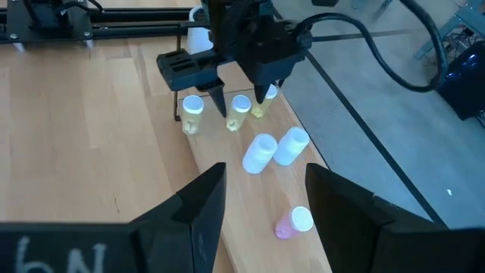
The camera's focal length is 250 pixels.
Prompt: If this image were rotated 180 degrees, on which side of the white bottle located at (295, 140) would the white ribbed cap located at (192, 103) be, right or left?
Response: right

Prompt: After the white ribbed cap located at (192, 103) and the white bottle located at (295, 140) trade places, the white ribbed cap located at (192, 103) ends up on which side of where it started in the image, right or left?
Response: right

